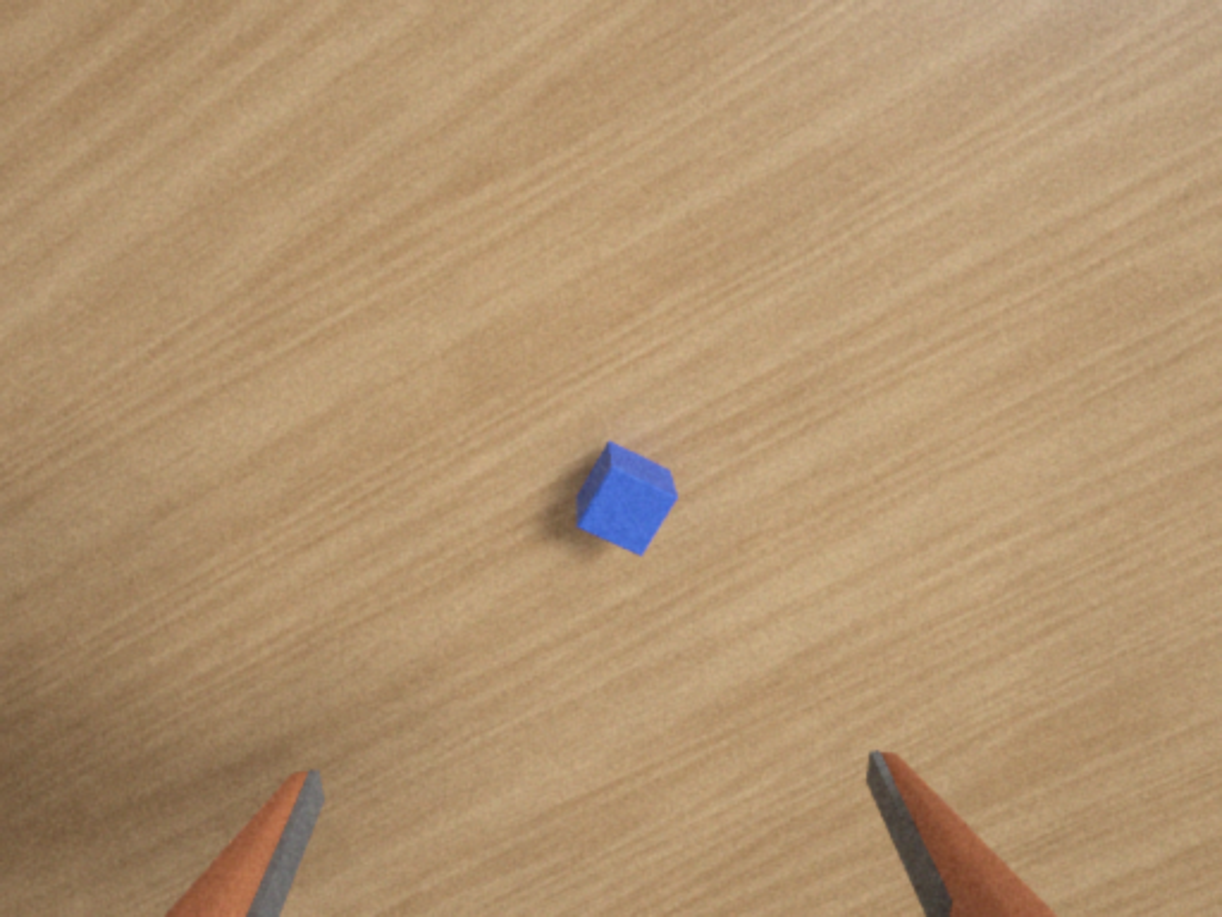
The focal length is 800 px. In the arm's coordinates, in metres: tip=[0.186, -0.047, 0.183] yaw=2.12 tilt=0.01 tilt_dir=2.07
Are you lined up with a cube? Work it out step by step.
Cube: pixel (624, 497)
Spot straight below the gripper: (583, 434)
Gap right in the image ≈ 0.010 m
Gap up in the image ≈ -0.010 m
Image right, in the arm's axes = (cos(yaw), sin(yaw)) = (cos(2.12), sin(2.12)) = (-0.522, 0.853)
Image up, in the arm's axes = (-sin(yaw), cos(yaw)) = (-0.853, -0.522)
Move = gap right · image right + gap up · image up = 0.010 · (-0.522, 0.853) + (-0.010) · (-0.853, -0.522) = (0.003, 0.014) m
Target = tip + move = (0.186, -0.047) + (0.003, 0.014) = (0.189, -0.033) m
Distance to move = √(0.003² + 0.014²) = 0.014 m
Lined up (within 0.02 m)? 0.014 < 0.02, so yes
